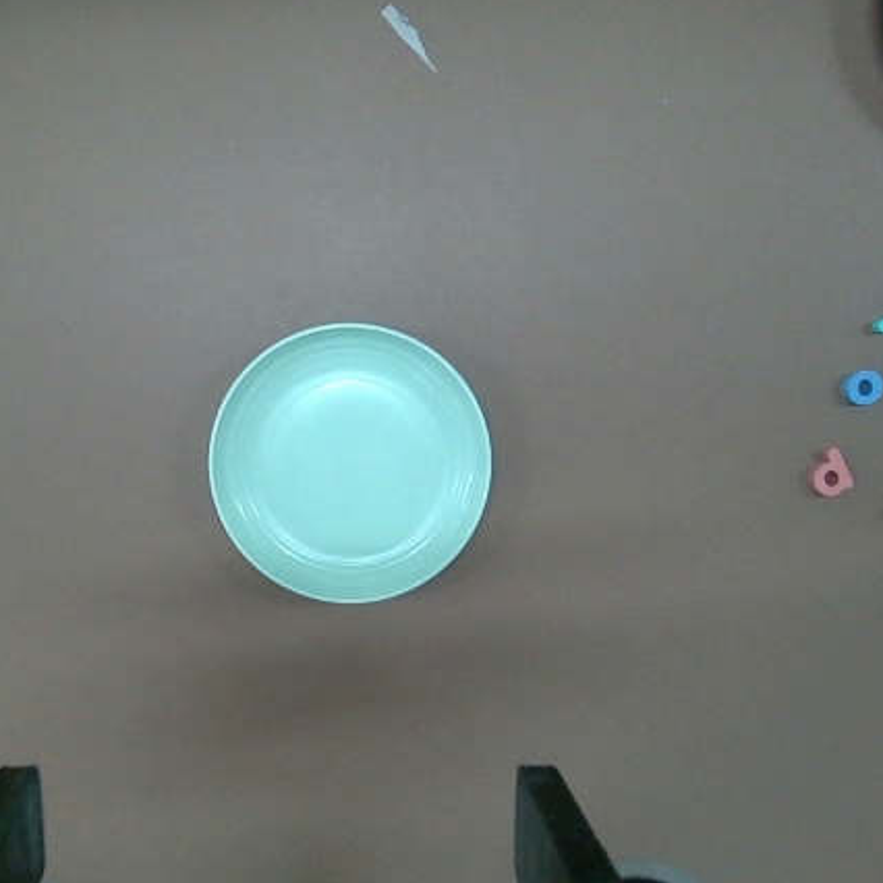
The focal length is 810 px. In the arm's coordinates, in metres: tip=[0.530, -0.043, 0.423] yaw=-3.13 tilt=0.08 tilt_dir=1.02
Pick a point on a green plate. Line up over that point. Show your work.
Green plate: at (351, 444)
Going straight down, the gripper lands at: (344, 471)
Gap right in the picture ≈ 0.005 m
Gap up in the picture ≈ 0.020 m
Picture right, in the arm's axes = (cos(yaw), sin(yaw)) = (cos(-3.13), sin(-3.13)) = (-1.000, -0.012)
Picture up, in the arm's axes = (-sin(yaw), cos(yaw)) = (0.012, -1.000)
Move = gap right × picture right + gap up × picture up = 0.005 × (-1.000, -0.012) + 0.020 × (0.012, -1.000) = (-0.005, -0.020) m
New position = tip + move = (0.530, -0.043) + (-0.005, -0.020) = (0.525, -0.063) m
Distance to move = √((-0.005)² + (-0.020)²) = 0.021 m
Lined up already (within 0.02 m)? 0.021 ≥ 0.02, so no
